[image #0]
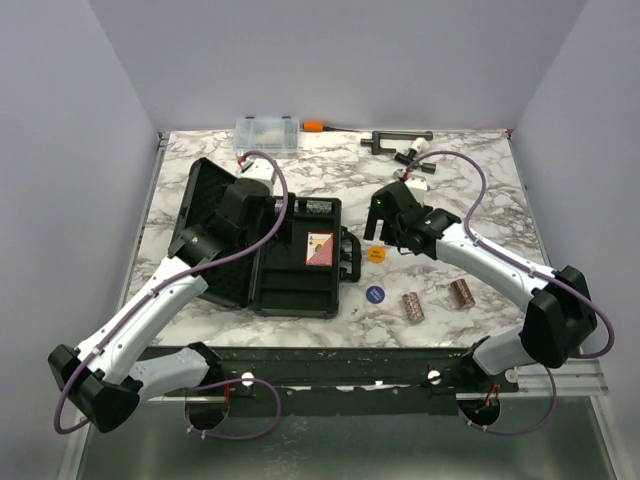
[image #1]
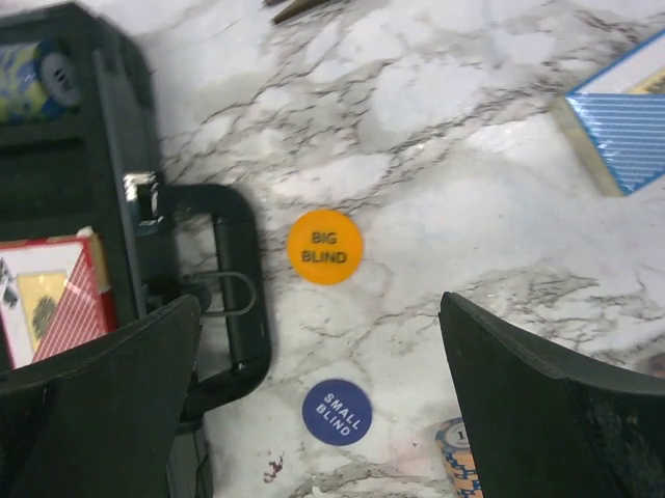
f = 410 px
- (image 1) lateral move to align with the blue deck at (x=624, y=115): right 16 cm
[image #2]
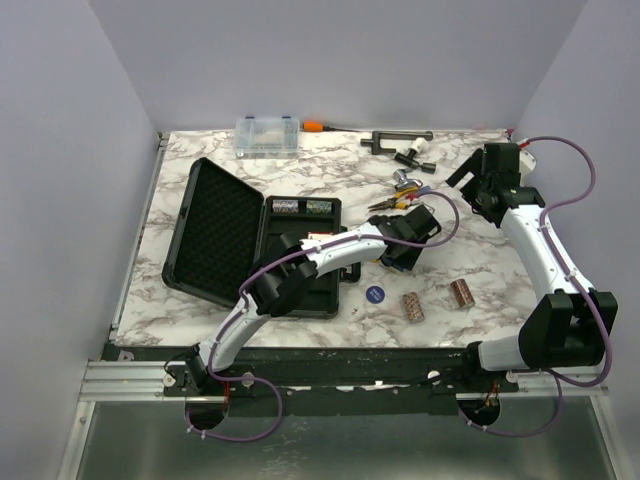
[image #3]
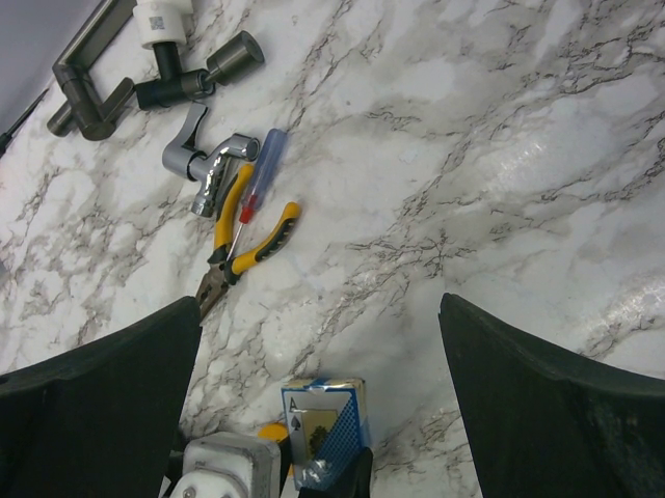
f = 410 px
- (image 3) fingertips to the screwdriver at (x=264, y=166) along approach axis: 19 cm
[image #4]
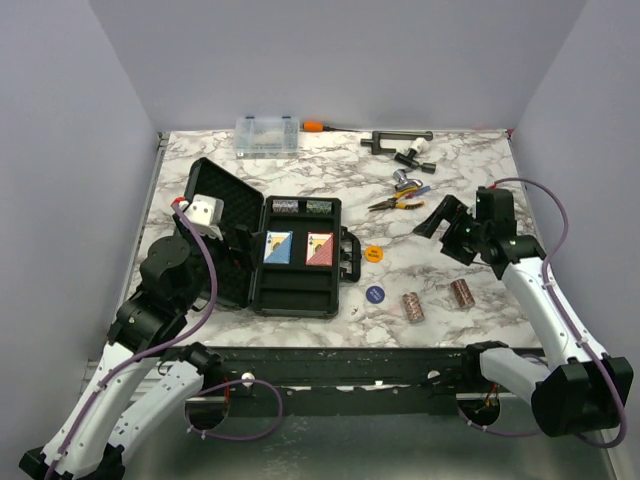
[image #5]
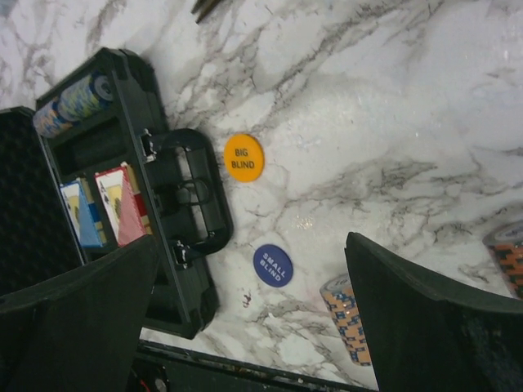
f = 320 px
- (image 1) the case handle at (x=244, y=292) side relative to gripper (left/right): left
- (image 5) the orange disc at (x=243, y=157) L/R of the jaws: left
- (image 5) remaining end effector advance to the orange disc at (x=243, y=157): 16 cm
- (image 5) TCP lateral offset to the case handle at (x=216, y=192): left 4 cm
